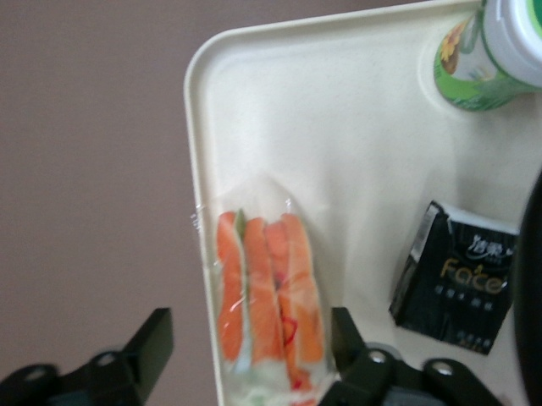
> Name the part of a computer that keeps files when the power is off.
The storage drive
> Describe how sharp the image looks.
The image is somewhat soft and grainy, with fine print hard to read.
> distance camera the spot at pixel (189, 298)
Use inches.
Around 9.0 inches.
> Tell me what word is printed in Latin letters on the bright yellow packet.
There is no bright yellow packet; the one with Latin letters is black, and they appear to read "Face".
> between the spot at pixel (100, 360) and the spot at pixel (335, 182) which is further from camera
The spot at pixel (335, 182) lies farther out.
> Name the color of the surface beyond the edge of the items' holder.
Brownish mauve
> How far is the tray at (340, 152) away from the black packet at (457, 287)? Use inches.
I get 3.9 inches.
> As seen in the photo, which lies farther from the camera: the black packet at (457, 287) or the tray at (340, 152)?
The tray is further away.
